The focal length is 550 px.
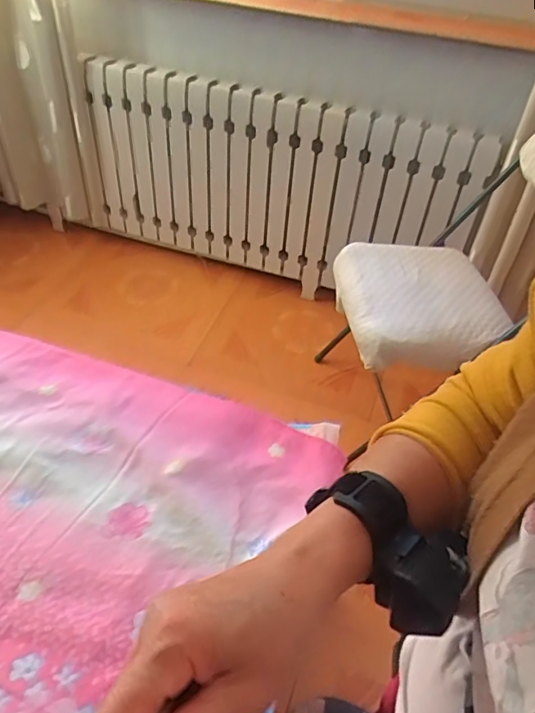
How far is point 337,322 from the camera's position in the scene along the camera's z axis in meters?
1.85

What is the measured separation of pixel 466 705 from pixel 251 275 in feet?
5.71

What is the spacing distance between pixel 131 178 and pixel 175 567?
1.49 metres

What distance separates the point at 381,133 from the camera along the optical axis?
155.4 centimetres

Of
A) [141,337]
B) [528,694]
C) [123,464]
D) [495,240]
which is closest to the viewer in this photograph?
[528,694]

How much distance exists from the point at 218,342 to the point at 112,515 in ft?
3.23

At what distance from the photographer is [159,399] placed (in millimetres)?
967

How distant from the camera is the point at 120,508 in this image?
830 millimetres

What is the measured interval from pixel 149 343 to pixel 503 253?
1088 mm

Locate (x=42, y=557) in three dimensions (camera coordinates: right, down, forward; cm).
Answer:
(-31.3, 27.9, 76.5)

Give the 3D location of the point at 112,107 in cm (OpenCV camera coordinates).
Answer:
(-47.9, -77.0, 170.2)

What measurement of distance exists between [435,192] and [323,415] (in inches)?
28.51

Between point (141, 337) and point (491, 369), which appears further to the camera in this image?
point (141, 337)

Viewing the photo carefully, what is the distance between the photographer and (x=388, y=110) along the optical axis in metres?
1.54

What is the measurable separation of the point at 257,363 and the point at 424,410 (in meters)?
1.36

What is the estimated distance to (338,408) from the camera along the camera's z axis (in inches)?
65.72

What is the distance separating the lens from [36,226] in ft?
7.35

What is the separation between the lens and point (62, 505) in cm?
82.9

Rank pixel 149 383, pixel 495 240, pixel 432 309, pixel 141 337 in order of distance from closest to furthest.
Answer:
pixel 149 383 → pixel 432 309 → pixel 495 240 → pixel 141 337

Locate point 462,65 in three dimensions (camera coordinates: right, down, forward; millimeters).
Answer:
(521, -778, 1470)

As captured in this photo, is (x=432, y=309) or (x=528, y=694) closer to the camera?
(x=528, y=694)

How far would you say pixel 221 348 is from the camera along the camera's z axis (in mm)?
1750

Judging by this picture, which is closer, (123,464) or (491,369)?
(491,369)
